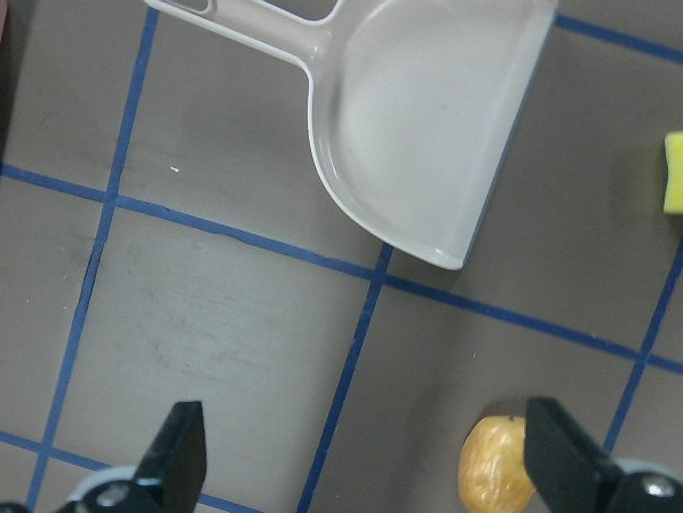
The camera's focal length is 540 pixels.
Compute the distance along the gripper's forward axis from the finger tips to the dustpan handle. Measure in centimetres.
Roughly 28.1 centimeters ahead of the tips.

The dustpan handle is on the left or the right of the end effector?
Easy: left.

